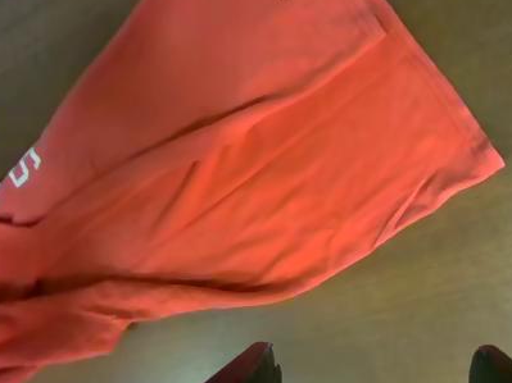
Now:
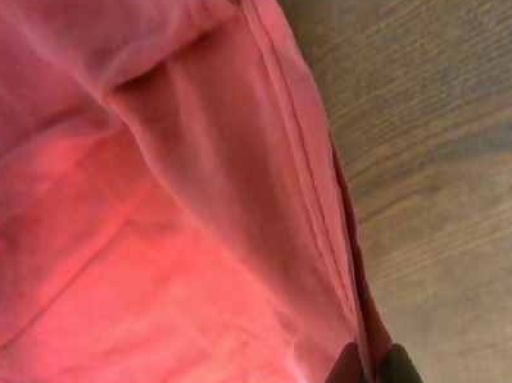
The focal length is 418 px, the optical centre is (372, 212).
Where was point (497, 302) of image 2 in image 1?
[476, 234]
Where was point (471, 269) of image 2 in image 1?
[465, 215]
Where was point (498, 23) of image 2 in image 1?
[492, 100]
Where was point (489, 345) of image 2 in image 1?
[469, 257]
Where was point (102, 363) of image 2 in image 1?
[236, 256]
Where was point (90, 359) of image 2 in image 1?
[229, 253]
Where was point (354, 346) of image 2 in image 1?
on the gripper
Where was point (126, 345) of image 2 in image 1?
[256, 246]
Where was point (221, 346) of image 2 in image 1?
[319, 249]
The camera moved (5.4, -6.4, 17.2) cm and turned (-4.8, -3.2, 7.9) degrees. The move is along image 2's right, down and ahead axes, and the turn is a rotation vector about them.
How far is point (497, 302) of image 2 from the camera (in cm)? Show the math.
Match in image 1: (476, 234)
Lens distortion: small
With the camera's turn undone = (476, 234) rotated by (4.8, 3.2, -7.9) degrees = (501, 183)
Shift in y = 183 − 302 = -119 px
Pixels from centre = 183 − 212 = -29 px
Depth = (focal length × move down − pixels from centre × move ahead) / shift = (418 × (-6.4) − (-29) × 17.2) / (-119) = (-2675.2 − (-498.8)) / (-119) = -2176.4 / (-119) = 18.3 cm
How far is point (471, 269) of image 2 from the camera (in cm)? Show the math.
Match in image 1: (465, 215)
Lens distortion: small
With the camera's turn undone = (465, 215) rotated by (4.8, 3.2, -7.9) degrees = (487, 165)
Shift in y = 165 − 269 = -104 px
Pixels from centre = 165 − 212 = -47 px
Depth = (focal length × move down − pixels from centre × move ahead) / shift = (418 × (-6.4) − (-47) × 17.2) / (-104) = (-2675.2 − (-808.4)) / (-104) = -1866.8 / (-104) = 17.9 cm
